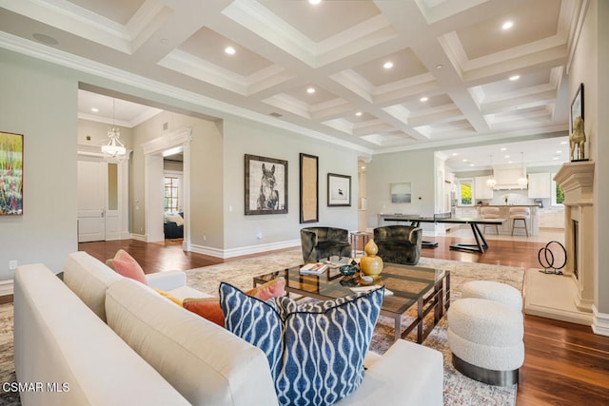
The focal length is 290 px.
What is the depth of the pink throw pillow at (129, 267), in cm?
173.9
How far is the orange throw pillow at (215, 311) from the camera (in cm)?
106.9
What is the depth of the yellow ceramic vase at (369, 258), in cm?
251.6
